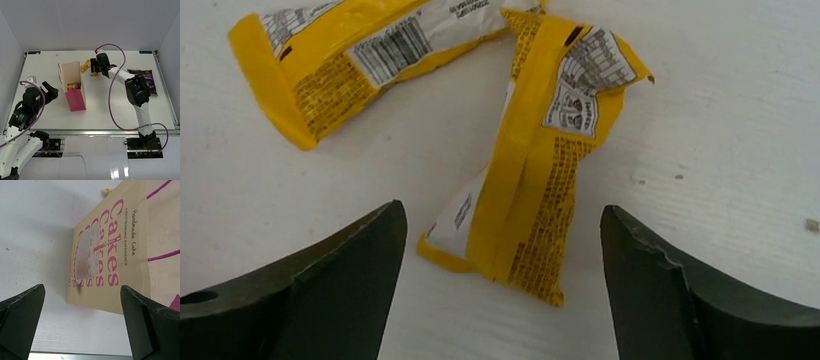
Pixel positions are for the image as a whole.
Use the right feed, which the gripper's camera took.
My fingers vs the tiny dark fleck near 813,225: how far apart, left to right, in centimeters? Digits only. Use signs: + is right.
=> 12.3
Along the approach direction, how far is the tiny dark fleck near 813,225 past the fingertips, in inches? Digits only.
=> 0.7
